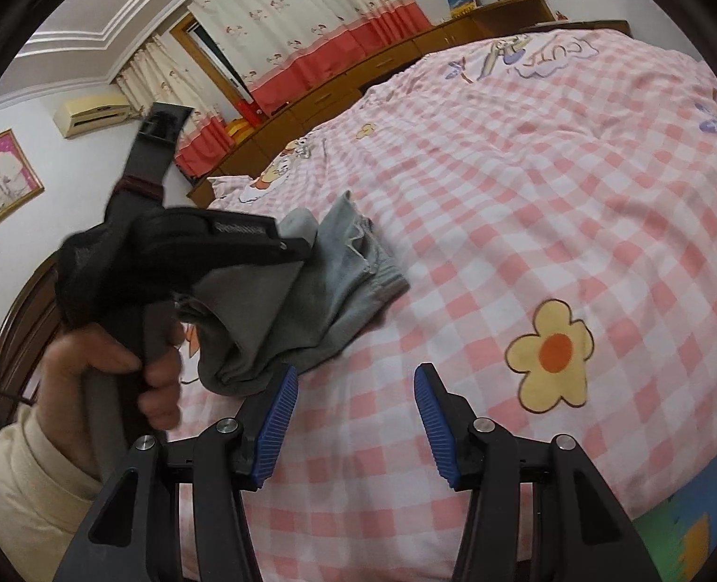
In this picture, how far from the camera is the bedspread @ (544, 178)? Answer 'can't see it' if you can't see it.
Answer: about 17.9 cm
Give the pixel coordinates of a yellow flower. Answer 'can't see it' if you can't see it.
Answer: (551, 352)
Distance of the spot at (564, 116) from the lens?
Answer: about 21.6 cm
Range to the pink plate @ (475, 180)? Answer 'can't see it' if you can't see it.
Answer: can't see it
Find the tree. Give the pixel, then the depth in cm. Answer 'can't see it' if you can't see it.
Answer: can't see it
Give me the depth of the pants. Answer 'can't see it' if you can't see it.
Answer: about 22.6 cm
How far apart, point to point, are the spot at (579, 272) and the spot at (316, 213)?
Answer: about 33.4 cm
